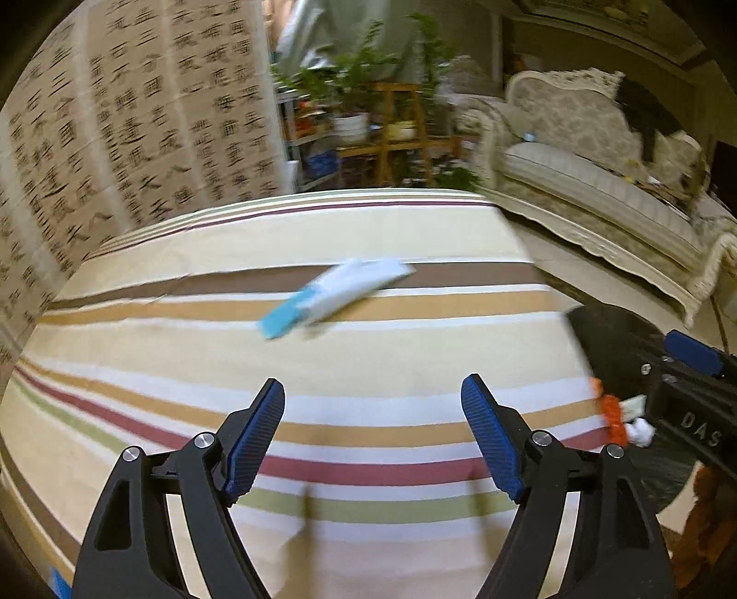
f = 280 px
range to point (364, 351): 177mm.
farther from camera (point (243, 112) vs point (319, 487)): Point (243, 112).
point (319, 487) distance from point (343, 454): 22mm.
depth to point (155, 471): 56mm.
